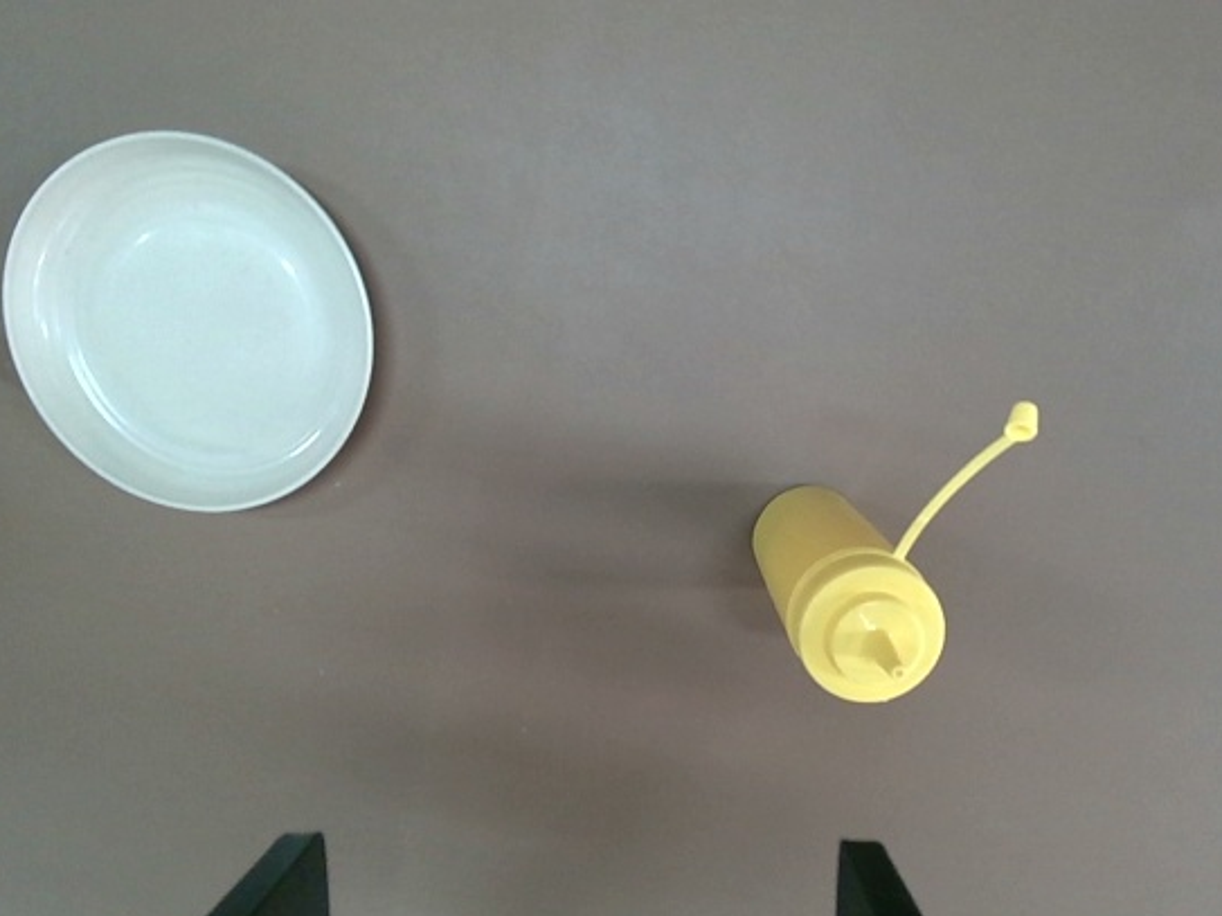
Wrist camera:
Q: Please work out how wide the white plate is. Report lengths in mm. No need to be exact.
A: 202 mm
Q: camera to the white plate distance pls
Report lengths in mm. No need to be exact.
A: 485 mm
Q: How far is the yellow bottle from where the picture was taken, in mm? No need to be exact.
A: 360 mm
